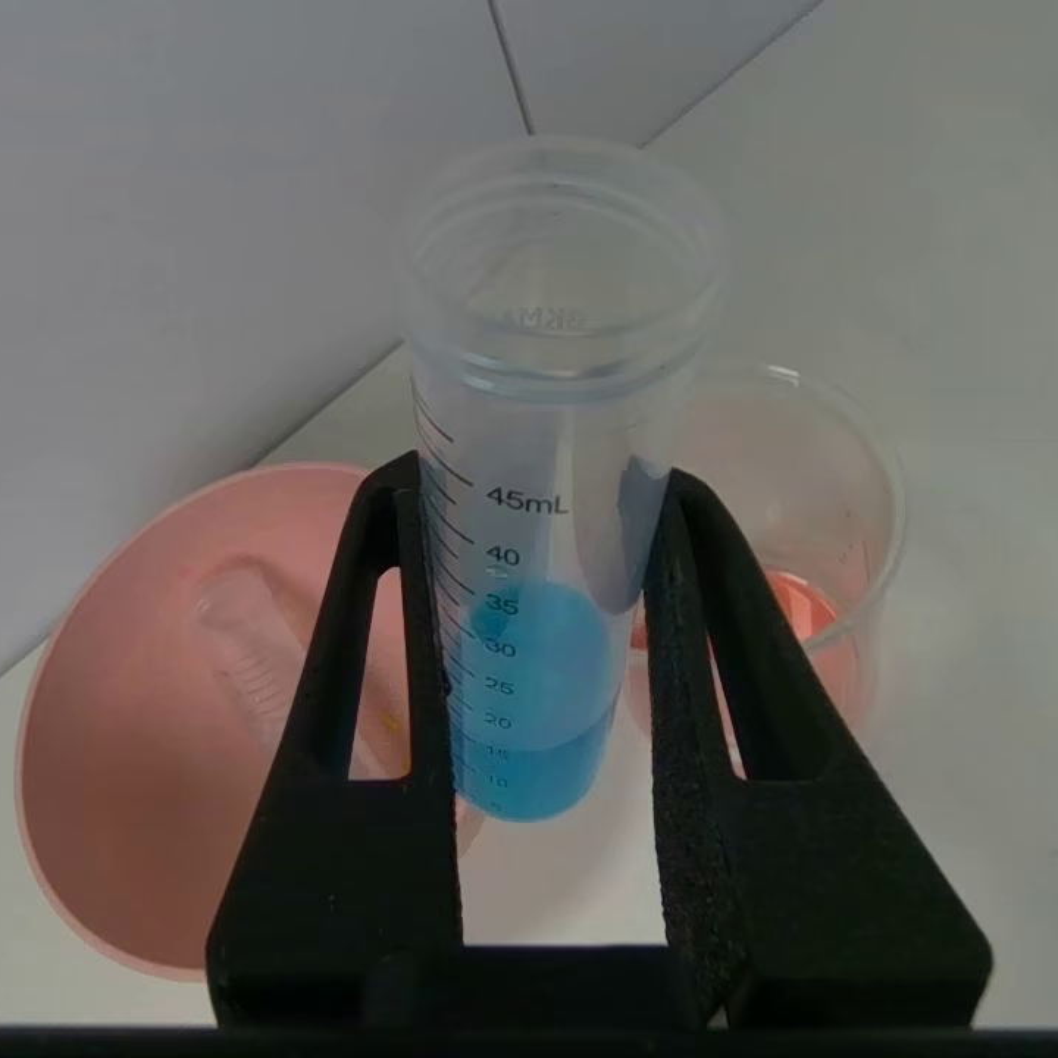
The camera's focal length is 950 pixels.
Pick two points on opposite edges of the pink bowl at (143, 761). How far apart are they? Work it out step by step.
Real size ≈ 13.7 cm
Edges: (82, 934), (232, 476)
Size in pixels = sqrt((232 - 82)^2 + (934 - 476)^2) = 482 px
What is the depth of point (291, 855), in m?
0.075
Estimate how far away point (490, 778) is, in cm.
14.1
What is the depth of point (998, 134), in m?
0.371
